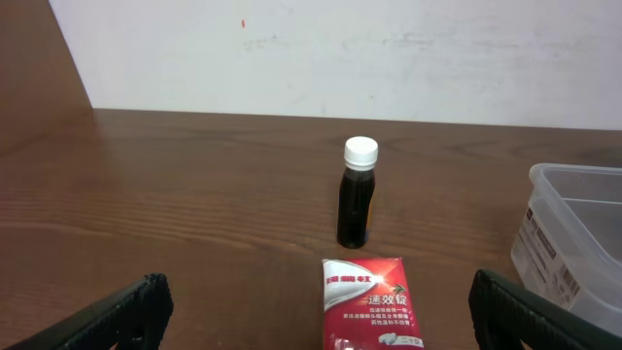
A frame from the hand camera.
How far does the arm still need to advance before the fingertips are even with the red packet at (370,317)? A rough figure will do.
3 inches
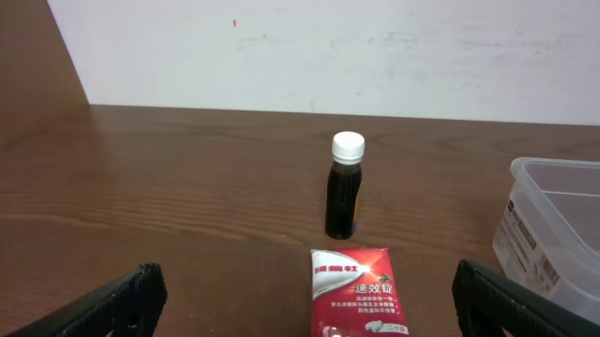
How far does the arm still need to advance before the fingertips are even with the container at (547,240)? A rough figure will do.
4 inches
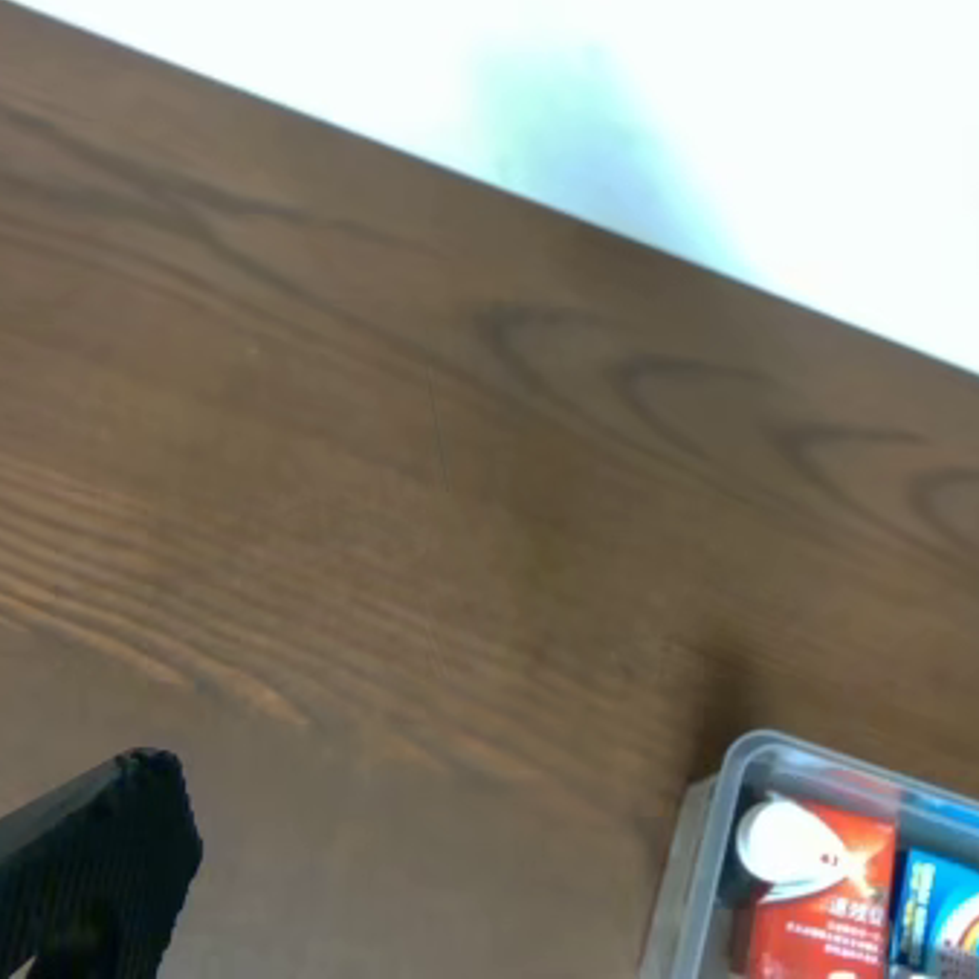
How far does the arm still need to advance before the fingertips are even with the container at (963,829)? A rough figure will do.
10 inches
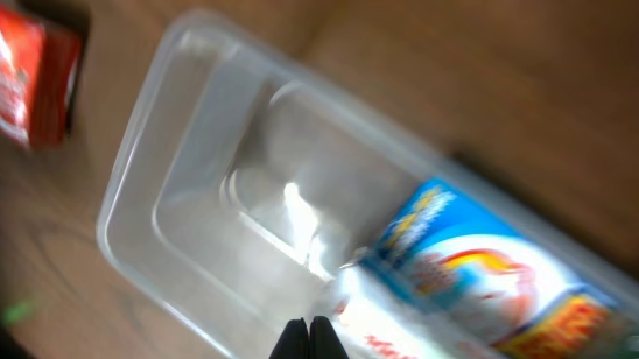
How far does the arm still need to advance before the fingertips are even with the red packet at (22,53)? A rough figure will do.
7 inches
